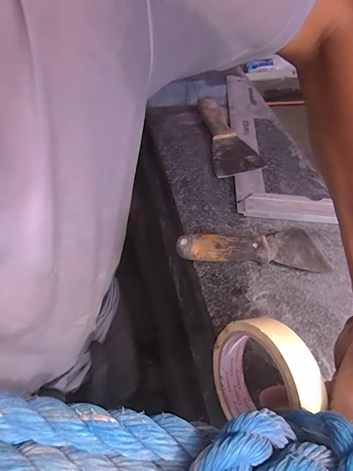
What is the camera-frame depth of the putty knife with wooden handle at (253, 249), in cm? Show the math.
Edge pixels: (176, 245), (327, 260)
Actual size across the view ≈ 17.6 cm
Size in the image = √((327 - 176)² + (260 - 245)²) = 152 px
Focal length ≈ 310 px
Distance = focal length × actual size / size in the image = 310 × 17.6 / 152 = 35.9 cm
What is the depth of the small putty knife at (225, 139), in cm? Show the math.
Edge pixels: (208, 97), (229, 177)
Actual size across the view ≈ 12.6 cm
Size in the image = √((229 - 208)² + (177 - 97)²) = 83 px
Distance = focal length × actual size / size in the image = 310 × 12.6 / 83 = 47.1 cm
